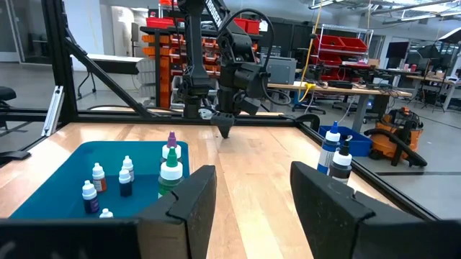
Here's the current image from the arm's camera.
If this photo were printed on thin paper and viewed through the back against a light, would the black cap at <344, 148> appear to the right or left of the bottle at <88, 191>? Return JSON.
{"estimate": "left"}

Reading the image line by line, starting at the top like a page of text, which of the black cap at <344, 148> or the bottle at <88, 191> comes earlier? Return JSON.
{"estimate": "the black cap"}

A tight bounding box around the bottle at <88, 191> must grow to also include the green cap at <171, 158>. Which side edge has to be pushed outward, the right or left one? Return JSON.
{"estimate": "right"}

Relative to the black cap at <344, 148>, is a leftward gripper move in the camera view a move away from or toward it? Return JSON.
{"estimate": "away from"}

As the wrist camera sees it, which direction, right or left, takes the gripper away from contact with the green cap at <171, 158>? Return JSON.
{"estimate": "right"}

